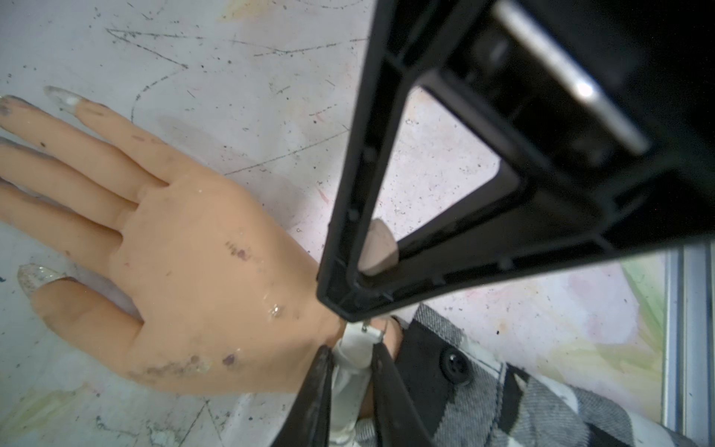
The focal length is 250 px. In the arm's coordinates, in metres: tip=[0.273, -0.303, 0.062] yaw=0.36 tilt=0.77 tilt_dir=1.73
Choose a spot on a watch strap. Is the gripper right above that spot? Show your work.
Watch strap: pixel (356, 349)
Going straight down, the gripper lands at: (353, 359)
Gap right in the image ≈ 0.000 m
Gap up in the image ≈ 0.004 m
Image right, in the arm's axes = (cos(yaw), sin(yaw)) = (cos(0.36), sin(0.36)) = (0.936, 0.352)
Image up, in the arm's axes = (-sin(yaw), cos(yaw)) = (-0.352, 0.936)
Move = gap right * image right + gap up * image up = 0.000 * (0.936, 0.352) + 0.004 * (-0.352, 0.936) = (-0.001, 0.004) m
New position = tip + move = (0.273, -0.303) + (-0.001, 0.004) = (0.272, -0.299) m
Distance to move = sqrt((-0.001)^2 + 0.004^2) = 0.004 m
Lined up (within 0.02 m)? 0.004 < 0.02, so yes
